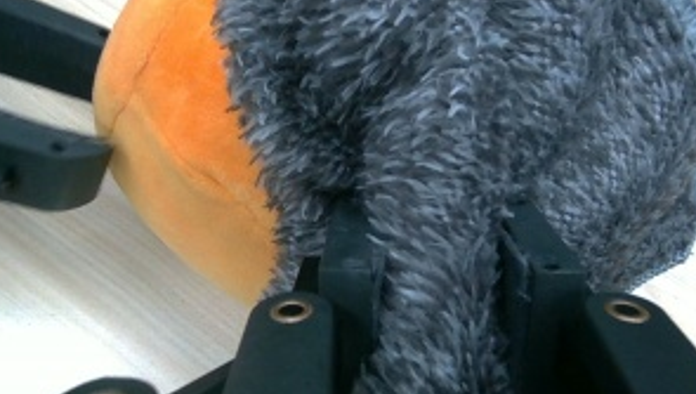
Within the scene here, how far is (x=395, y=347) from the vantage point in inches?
3.01

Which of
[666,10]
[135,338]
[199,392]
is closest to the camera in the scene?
[199,392]

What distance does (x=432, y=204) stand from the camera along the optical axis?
3.17 inches

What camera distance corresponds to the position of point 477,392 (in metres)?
0.077

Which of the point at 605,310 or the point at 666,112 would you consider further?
the point at 666,112

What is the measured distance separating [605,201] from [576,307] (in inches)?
1.26

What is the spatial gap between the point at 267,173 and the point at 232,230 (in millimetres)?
26

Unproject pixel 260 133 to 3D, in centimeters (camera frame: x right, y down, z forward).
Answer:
(-1.5, -1.1, 8.8)

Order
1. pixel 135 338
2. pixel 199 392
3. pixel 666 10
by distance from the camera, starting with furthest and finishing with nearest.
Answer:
pixel 135 338
pixel 666 10
pixel 199 392

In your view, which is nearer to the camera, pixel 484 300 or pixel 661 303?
pixel 484 300

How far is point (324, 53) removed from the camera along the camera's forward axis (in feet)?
0.276

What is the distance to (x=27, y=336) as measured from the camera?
0.591 ft

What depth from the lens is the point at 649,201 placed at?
4.00 inches

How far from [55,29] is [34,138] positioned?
0.135 feet

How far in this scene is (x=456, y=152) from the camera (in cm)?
8.1

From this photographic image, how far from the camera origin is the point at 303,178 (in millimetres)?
90

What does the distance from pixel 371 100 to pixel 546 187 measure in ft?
0.120

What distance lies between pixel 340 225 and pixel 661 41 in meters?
0.069

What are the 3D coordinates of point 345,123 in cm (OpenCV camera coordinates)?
(0.0, -1.3, 8.9)

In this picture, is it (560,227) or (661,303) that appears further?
(661,303)

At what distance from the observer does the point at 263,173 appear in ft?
0.317

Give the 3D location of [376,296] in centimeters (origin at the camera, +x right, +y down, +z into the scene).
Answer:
(0.4, 1.5, 7.6)
